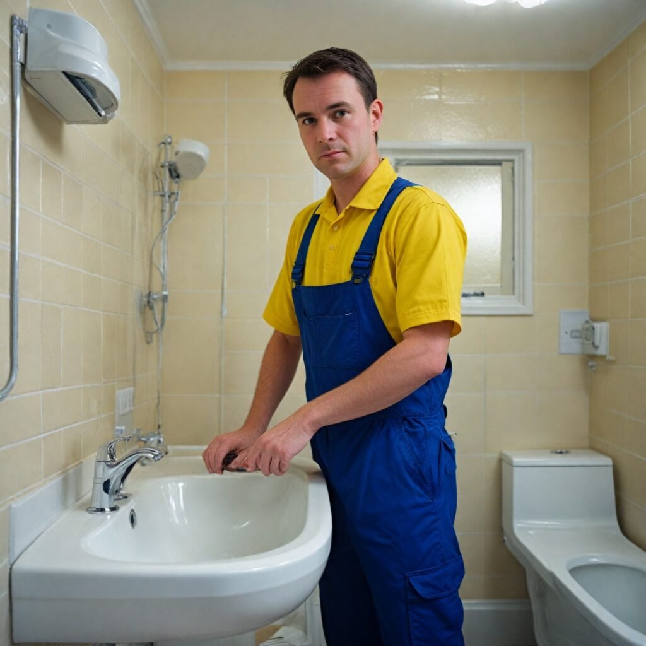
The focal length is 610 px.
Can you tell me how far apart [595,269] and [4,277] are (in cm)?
212

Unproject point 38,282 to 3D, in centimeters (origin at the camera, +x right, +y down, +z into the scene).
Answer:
(-57, -8, 123)

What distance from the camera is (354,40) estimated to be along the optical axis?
2.26 m

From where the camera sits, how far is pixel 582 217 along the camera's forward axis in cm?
247

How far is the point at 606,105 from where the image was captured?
2328mm

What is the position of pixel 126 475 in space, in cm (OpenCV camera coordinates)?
(-43, 33, 133)

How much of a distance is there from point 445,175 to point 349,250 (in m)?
1.26

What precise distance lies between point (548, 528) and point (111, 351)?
5.52ft

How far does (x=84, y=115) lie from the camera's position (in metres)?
1.30

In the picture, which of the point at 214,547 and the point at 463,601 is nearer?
the point at 214,547

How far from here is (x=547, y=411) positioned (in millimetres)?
2457

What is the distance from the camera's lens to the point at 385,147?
243 centimetres

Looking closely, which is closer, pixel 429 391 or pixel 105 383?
pixel 429 391

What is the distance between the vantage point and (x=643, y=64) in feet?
6.82

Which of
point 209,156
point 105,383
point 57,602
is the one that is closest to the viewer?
point 57,602

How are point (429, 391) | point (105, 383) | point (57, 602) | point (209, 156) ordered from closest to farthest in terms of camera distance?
point (57, 602), point (429, 391), point (105, 383), point (209, 156)

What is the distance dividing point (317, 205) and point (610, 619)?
131 cm

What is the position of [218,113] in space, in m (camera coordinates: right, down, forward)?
(-0.42, -0.84, 2.43)

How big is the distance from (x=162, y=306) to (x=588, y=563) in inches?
68.0

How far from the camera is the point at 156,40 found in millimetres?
2213

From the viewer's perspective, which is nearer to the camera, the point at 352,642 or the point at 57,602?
the point at 57,602

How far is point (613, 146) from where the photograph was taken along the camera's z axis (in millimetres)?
2273

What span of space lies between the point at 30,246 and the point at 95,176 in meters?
0.44
